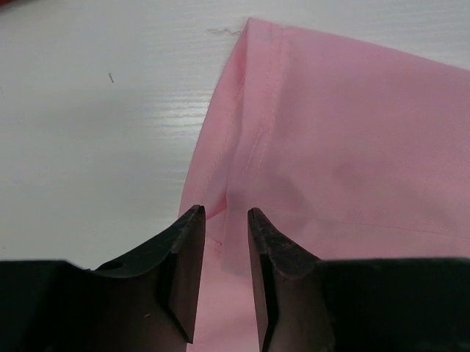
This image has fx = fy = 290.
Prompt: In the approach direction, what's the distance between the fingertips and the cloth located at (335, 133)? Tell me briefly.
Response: Close to 1.9 inches.

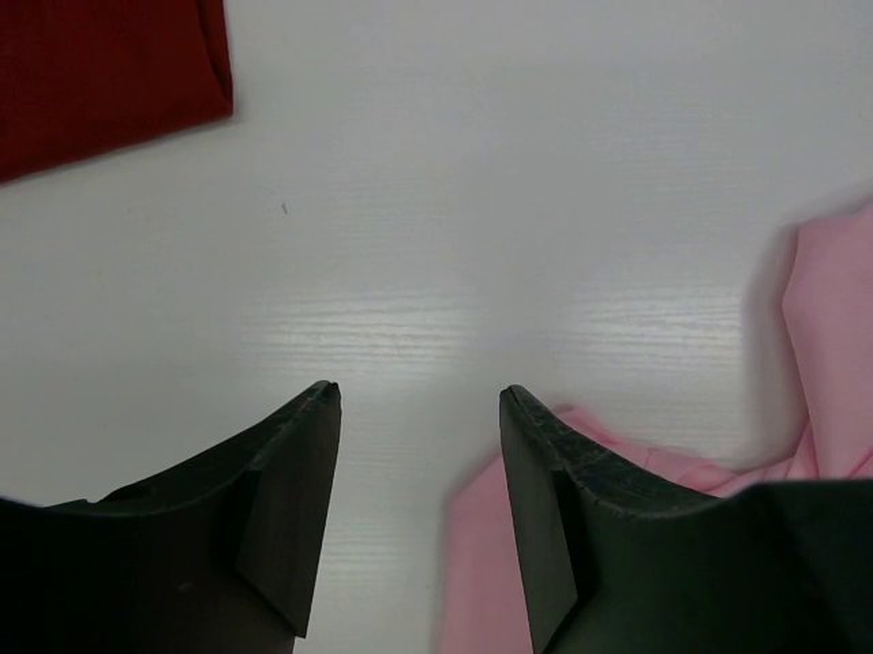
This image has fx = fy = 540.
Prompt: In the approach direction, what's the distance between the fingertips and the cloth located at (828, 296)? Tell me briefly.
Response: Close to 4.3 inches.

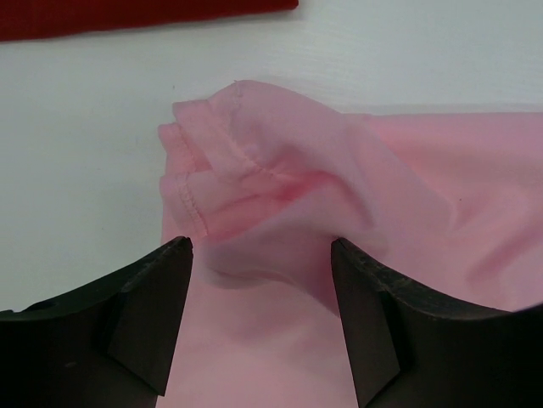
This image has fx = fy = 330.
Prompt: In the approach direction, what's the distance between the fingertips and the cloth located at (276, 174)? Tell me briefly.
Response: Close to 1.2 inches.

